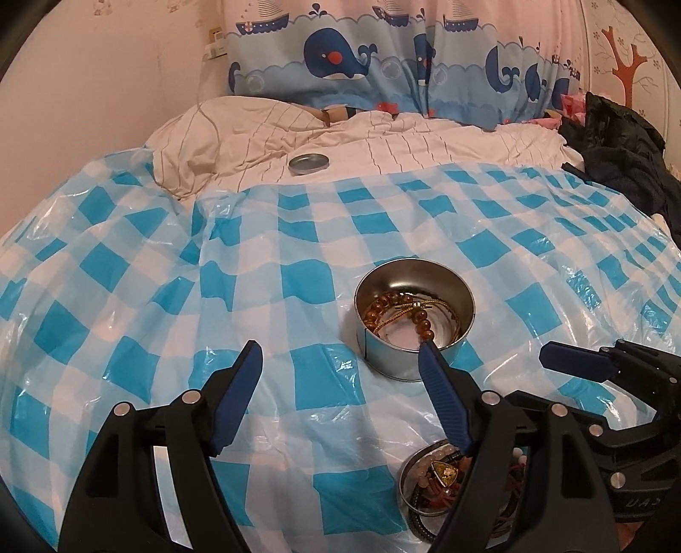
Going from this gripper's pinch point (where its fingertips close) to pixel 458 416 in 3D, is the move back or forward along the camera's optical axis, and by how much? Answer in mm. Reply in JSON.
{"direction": "back", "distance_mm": 60}

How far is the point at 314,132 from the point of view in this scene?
0.738m

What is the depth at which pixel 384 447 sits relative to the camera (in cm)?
15.5

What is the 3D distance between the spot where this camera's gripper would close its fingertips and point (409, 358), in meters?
0.070

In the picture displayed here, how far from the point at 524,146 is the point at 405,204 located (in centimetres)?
63.0

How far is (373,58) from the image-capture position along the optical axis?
0.707 m

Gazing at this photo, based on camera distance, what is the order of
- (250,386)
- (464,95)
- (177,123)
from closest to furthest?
(250,386), (177,123), (464,95)

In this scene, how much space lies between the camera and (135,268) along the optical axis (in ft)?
0.860

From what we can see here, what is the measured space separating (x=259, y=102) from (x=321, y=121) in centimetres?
25.3

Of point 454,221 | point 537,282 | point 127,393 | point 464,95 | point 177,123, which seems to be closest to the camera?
point 127,393

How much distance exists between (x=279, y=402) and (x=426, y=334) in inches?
5.29

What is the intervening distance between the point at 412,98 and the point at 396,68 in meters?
0.145

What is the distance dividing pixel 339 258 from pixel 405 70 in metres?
0.910

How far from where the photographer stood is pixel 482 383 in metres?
0.176

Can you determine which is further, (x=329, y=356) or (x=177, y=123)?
(x=177, y=123)

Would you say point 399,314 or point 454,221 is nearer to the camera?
point 399,314

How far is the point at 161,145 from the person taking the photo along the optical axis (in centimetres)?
51.2

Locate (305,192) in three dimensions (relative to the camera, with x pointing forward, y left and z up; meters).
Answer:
(0.461, 0.060, 0.155)

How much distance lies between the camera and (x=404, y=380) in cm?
19.6

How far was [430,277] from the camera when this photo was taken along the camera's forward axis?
0.233m

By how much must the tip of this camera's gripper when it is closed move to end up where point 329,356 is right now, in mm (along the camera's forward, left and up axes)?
(76, 7, -29)

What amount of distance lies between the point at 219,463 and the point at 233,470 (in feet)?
0.044

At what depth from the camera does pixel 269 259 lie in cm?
28.8

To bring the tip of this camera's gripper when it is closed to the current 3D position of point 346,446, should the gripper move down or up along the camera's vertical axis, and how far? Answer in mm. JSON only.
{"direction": "down", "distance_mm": 84}

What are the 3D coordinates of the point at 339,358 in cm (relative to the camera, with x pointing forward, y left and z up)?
(20.5, 0.0, -6.6)

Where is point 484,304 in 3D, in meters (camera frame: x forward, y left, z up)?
(0.234, -0.147, -0.027)

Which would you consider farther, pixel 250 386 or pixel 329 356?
pixel 329 356
